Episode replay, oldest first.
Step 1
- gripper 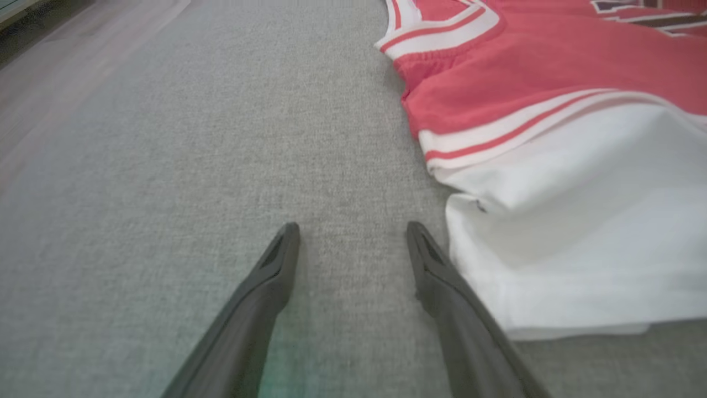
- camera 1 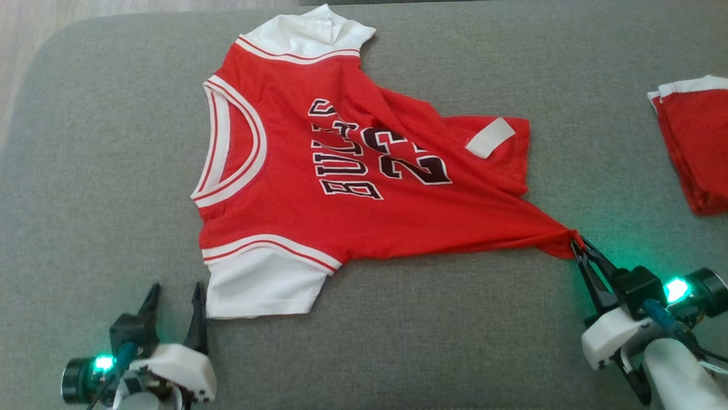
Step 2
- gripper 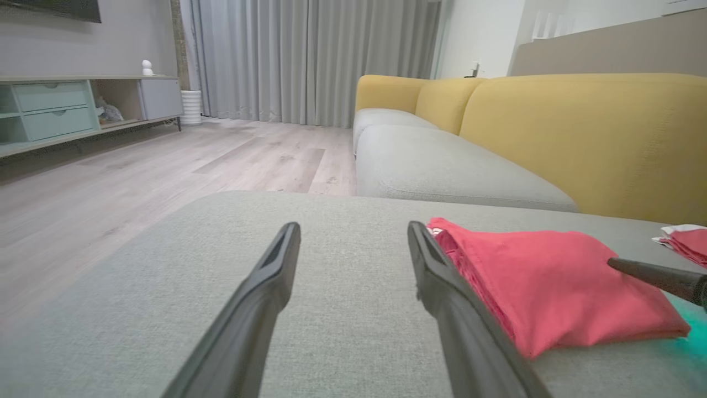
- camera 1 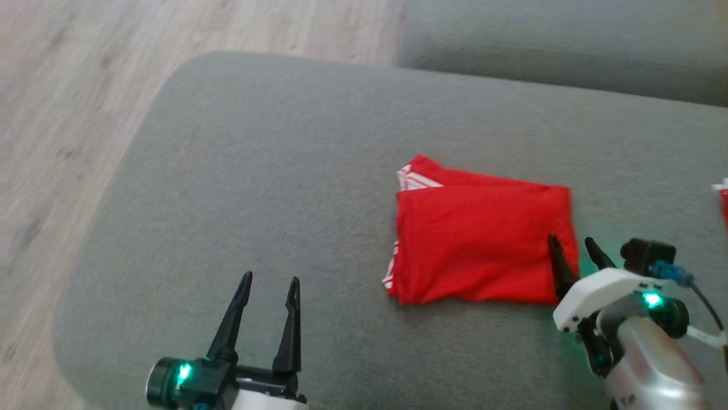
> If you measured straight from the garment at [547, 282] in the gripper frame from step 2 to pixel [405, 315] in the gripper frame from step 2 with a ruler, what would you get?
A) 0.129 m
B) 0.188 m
A)
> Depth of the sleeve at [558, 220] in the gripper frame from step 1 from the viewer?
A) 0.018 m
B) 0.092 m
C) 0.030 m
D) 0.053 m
B)
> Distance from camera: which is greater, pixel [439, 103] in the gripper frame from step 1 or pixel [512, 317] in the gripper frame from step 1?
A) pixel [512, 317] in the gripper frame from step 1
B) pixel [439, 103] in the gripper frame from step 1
B)
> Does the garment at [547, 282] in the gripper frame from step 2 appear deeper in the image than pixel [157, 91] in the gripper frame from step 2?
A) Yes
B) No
B)
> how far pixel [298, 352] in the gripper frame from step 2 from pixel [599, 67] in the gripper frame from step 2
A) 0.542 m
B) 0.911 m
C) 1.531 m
C)
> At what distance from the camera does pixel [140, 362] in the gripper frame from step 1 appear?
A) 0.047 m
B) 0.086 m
B)
